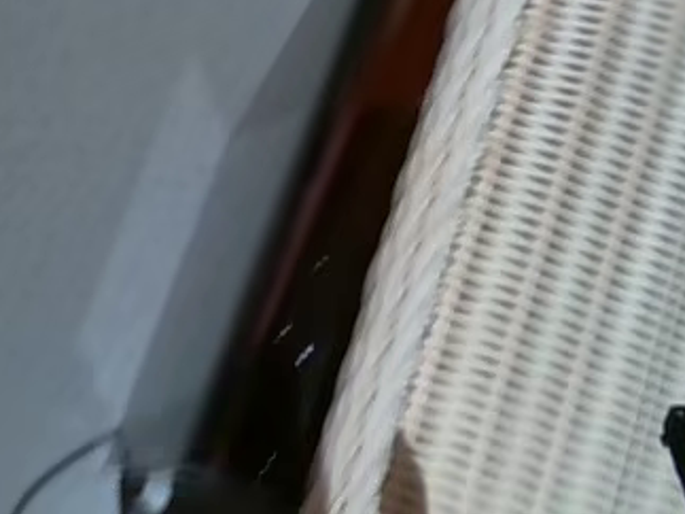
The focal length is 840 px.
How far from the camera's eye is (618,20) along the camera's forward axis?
1.155ft

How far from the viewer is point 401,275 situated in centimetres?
23.9

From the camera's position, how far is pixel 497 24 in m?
0.269

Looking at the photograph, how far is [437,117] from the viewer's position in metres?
0.257

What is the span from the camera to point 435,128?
25.5cm
